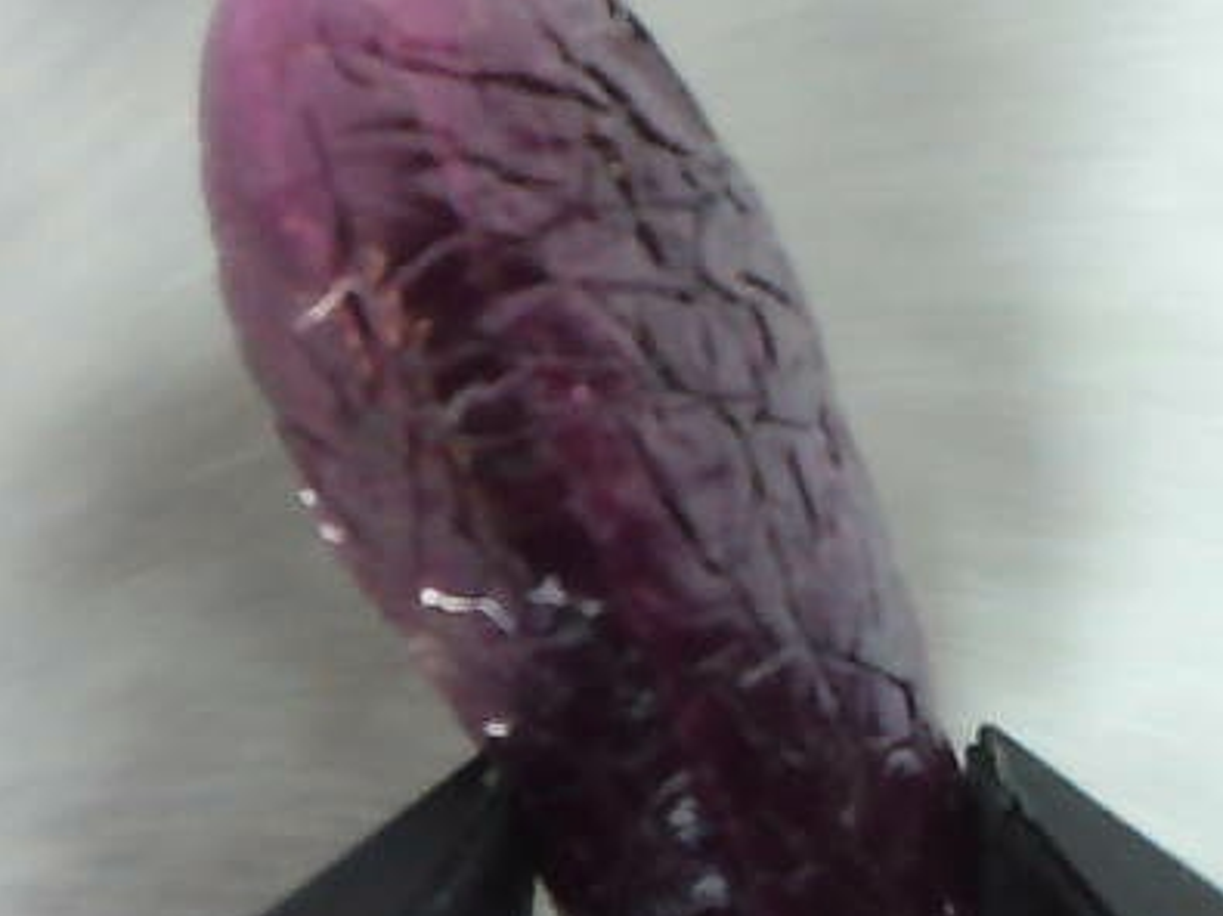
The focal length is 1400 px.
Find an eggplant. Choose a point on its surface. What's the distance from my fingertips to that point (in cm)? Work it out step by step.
Where the fingertips would meet: pixel (753, 776), depth ~ 13.3 cm
Eggplant: pixel (592, 524), depth ~ 9.9 cm
Ahead = object depth - fingertip depth = 9.9 - 13.3 = -3.4 cm
Right of the fingertips ~ -1.1 cm
Down from the fingertips ~ -2.5 cm
Distance = sqrt(ahead**2 + right**2 + down**2) = sqrt((-3.4)**2 + (-1.1)**2 + (-2.5)**2) = 4.4 cm
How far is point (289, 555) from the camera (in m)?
0.158
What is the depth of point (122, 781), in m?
0.151
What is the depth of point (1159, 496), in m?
0.207
